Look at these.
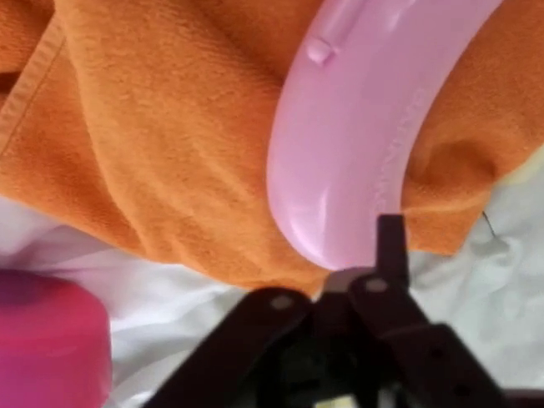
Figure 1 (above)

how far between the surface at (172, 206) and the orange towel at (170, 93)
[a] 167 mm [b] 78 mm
b
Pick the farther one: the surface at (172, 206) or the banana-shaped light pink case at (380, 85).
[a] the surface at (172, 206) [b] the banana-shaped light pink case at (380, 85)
a
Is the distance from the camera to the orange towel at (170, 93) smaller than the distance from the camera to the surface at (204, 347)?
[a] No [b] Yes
a
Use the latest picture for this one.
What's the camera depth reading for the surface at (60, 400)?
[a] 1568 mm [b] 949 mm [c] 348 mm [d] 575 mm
c
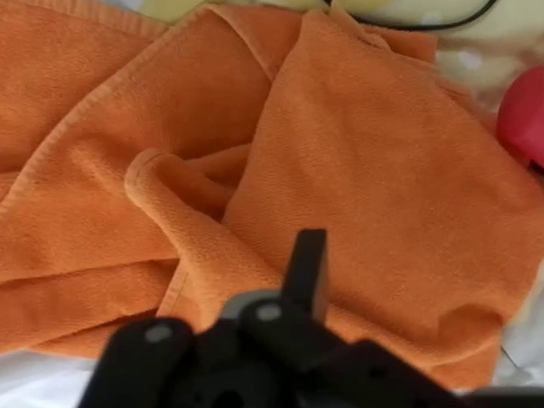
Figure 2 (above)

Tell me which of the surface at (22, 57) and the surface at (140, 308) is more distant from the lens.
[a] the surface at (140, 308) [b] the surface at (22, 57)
a
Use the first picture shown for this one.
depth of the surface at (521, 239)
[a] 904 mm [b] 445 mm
b
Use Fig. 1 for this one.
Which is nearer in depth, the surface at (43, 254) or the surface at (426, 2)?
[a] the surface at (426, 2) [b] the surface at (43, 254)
a
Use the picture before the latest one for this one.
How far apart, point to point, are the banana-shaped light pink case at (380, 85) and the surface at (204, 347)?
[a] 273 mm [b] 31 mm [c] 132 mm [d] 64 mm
c
